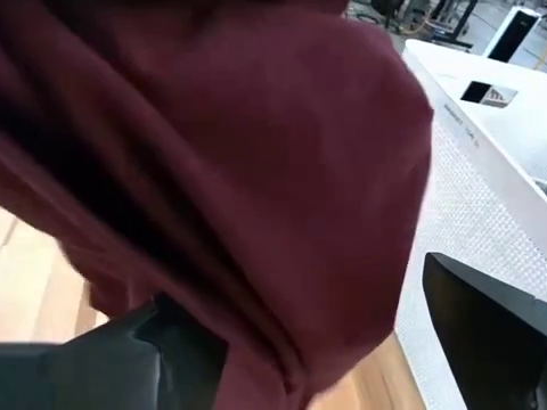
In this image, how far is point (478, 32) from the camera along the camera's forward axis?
383.9 centimetres

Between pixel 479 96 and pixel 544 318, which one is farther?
pixel 479 96

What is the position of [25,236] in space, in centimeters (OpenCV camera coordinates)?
(-22.9, 2.9, 35.3)

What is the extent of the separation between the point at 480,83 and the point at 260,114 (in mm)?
443

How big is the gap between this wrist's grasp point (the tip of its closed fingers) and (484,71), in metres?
0.414

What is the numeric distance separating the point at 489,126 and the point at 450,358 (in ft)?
1.544

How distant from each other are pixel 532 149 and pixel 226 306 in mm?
564

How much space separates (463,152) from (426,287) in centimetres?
21.5

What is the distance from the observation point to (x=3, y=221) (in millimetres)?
358

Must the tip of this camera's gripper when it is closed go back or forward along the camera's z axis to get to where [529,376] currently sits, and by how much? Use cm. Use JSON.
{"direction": "back", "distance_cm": 4.8}

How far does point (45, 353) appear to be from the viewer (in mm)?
39

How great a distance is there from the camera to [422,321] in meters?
0.330

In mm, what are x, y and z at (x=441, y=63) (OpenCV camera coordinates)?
(184, -155, 393)

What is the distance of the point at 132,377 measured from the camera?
0.177 feet

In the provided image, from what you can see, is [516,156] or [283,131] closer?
[283,131]

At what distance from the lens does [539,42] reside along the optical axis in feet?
12.291

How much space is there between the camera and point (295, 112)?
0.249 feet

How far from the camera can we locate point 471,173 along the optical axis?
270 millimetres

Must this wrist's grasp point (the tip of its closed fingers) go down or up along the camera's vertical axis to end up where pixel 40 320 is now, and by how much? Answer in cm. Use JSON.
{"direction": "down", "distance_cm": 7.4}

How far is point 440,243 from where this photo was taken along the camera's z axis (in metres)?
0.305

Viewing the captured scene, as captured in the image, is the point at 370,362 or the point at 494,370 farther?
the point at 370,362

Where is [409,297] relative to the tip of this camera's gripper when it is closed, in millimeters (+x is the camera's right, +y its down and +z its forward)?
(115, 71, 241)

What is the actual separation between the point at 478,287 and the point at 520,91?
0.474 m

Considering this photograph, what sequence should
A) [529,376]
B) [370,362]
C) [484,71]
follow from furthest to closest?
1. [484,71]
2. [370,362]
3. [529,376]

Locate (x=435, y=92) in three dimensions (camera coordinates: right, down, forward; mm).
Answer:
(140, -97, 310)

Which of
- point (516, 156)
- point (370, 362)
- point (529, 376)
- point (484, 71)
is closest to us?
point (529, 376)
